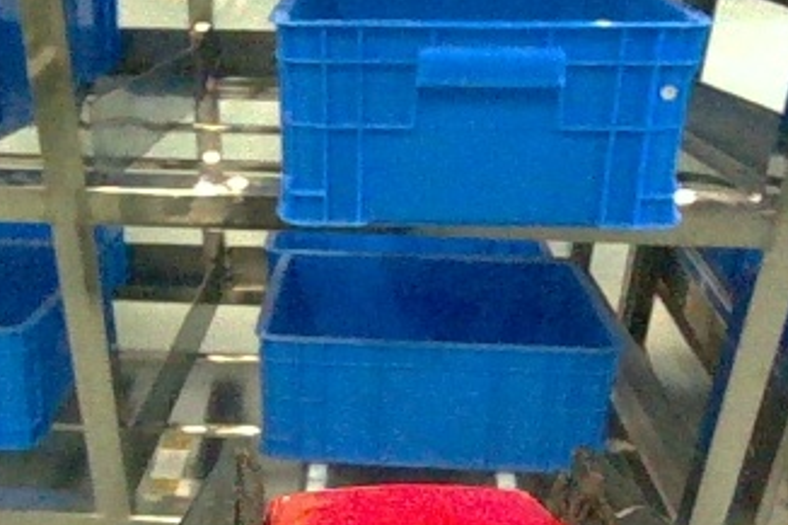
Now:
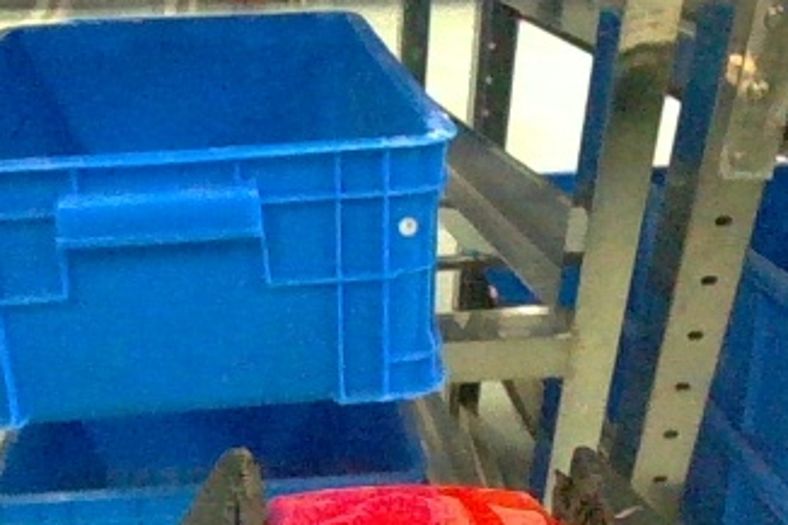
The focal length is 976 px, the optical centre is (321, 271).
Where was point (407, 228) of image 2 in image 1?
[668, 94]
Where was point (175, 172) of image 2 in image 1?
[506, 35]
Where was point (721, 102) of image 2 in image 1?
out of view
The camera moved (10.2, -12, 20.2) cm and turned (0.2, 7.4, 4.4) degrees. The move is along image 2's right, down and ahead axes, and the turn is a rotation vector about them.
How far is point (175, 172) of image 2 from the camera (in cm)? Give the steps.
Match in image 1: (506, 35)
Lens distortion: small
With the camera's turn undone = (506, 35) rotated by (-0.2, -7.4, -4.4) degrees = (360, 34)
Disparity in x = 360 - 175 = 185 px
Pixels from centre = 360 - 321 = 39 px
Depth = (focal length * move right - pixels from centre * move ahead) / disparity = (976 * 10.2 - 39 * 20.2) / 185 = (9955.2 - 787.8) / 185 = 9167.4 / 185 = 49.6 cm
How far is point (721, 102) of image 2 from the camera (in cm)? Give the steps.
Match in image 1: out of view, so can't triangulate
Depth ~ 64.5 cm
